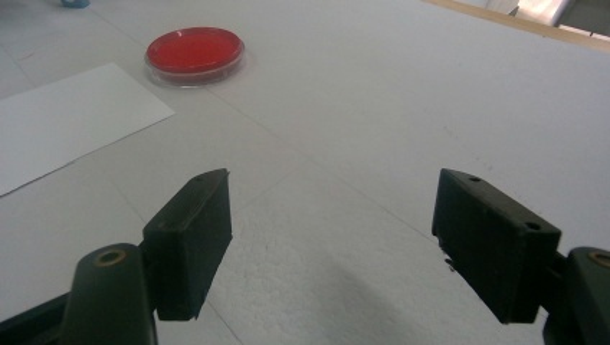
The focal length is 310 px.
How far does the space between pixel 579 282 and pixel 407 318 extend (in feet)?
0.26

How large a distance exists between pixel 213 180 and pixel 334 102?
15.5 cm

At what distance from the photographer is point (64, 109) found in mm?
218

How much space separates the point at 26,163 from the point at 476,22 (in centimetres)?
40.9

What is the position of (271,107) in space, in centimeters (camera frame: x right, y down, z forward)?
(-2.4, -4.6, 22.4)

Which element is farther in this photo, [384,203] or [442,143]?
[442,143]

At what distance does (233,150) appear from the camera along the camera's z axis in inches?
7.55

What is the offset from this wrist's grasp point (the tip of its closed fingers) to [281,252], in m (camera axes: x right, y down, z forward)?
(-0.020, 0.031, 0.032)

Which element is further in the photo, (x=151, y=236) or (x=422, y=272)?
(x=422, y=272)

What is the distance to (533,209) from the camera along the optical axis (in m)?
0.16

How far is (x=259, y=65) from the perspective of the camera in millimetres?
264

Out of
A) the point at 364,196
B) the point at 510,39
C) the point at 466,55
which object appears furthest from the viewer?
the point at 510,39

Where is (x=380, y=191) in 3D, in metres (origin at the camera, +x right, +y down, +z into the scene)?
(0.042, 0.011, 0.171)

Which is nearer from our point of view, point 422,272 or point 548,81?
point 422,272

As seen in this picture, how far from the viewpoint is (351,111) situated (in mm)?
221

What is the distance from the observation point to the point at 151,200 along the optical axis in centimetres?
16.4

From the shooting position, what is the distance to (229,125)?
0.684 feet

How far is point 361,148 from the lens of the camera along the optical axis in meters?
0.20

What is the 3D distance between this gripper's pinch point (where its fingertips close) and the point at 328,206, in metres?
0.05

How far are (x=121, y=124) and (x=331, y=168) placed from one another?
143mm

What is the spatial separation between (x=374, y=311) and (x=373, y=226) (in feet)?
0.14

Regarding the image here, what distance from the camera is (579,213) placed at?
16.3 cm

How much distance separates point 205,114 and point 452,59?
21.7cm

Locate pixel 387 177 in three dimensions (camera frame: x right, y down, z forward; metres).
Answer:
(0.047, 0.003, 0.178)

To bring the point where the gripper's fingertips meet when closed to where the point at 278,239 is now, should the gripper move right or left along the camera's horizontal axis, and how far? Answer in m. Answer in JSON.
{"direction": "left", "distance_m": 0.021}

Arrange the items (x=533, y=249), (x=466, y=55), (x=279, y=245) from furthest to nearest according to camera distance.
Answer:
(x=466, y=55) > (x=279, y=245) > (x=533, y=249)

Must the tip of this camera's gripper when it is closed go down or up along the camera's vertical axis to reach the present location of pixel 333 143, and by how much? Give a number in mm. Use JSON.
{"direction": "up", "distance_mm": 25}
